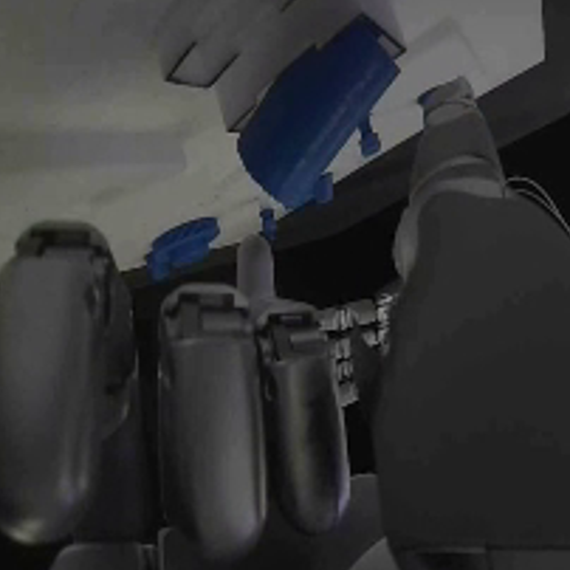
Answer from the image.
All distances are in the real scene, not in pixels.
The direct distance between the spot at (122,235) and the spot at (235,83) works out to 6.7 inches.
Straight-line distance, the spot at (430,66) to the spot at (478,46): 1.6 inches.
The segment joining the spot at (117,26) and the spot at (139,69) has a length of 0.9 inches.
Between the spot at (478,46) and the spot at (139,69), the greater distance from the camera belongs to the spot at (478,46).
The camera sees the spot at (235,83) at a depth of 5.1 inches.
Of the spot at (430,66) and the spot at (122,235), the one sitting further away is the spot at (122,235).
